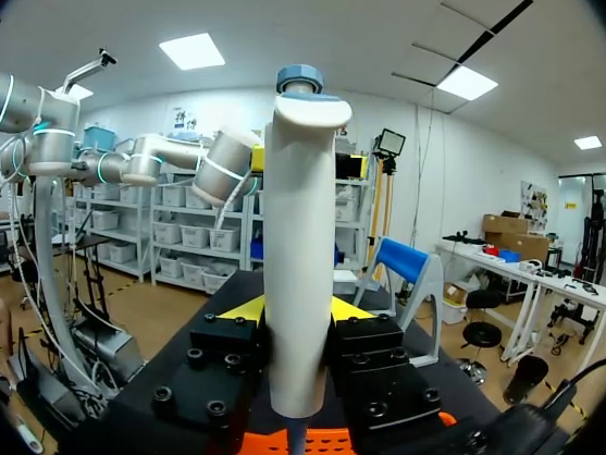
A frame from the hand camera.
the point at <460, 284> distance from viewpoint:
2431 mm.
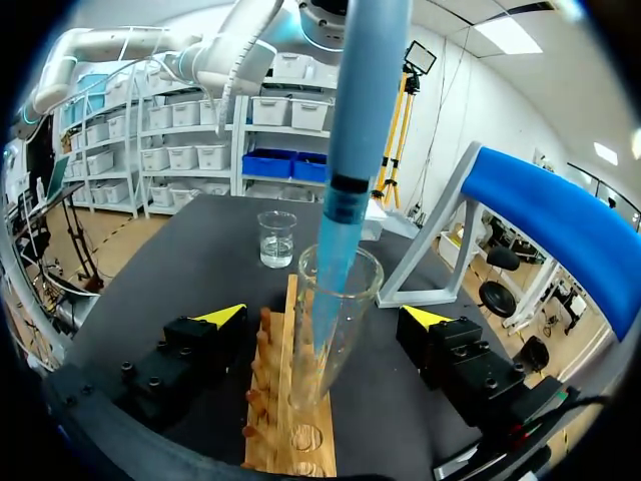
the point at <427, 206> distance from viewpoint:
2535 mm.
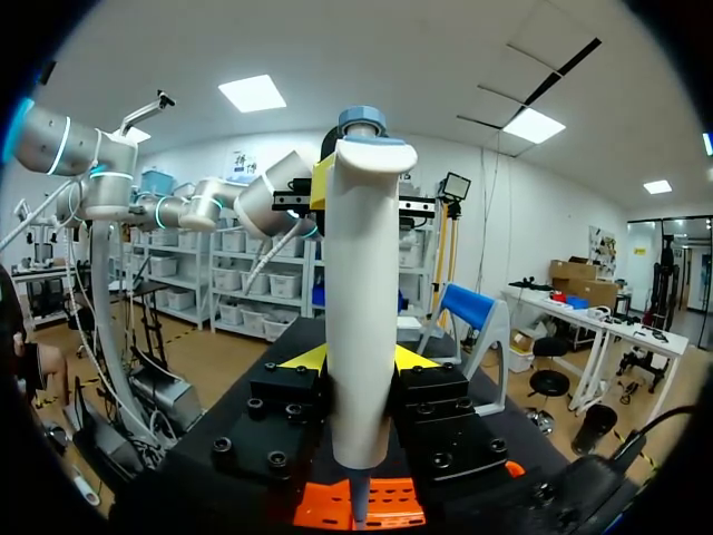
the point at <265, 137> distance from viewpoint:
2699 mm.
